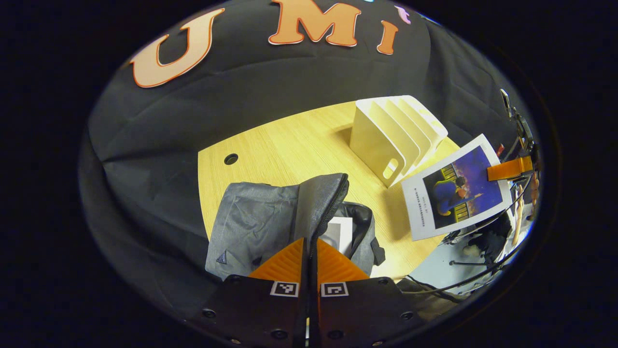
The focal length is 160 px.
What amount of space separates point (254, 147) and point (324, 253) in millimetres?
527

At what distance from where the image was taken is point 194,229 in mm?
561

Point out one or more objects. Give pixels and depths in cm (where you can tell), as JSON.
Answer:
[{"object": "flat white-bordered book", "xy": [456, 193]}, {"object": "pale wooden table", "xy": [289, 140], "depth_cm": 56.9}, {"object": "white book", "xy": [338, 232]}, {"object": "white slotted plastic bookshelf", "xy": [396, 136], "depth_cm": 41.2}, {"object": "grey fabric schoolbag", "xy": [270, 217], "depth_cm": 35.3}]

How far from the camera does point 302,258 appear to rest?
102 millimetres

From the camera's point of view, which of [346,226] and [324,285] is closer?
[324,285]

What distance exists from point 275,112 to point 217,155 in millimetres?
318

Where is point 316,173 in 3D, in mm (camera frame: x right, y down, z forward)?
(26, -15, 472)

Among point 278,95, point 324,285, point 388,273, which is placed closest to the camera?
point 324,285

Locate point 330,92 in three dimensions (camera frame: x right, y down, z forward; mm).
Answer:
(113, -468, 631)

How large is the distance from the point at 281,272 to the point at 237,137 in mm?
633

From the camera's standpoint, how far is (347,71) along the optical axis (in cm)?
53.1

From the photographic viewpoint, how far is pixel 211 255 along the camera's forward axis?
278 millimetres

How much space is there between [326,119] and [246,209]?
0.550 metres

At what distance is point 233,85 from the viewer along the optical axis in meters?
0.398

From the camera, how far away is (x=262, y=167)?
19.38 inches

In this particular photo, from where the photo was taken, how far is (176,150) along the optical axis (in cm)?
46.6

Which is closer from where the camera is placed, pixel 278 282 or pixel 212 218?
pixel 278 282

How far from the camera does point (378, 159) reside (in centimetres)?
42.1
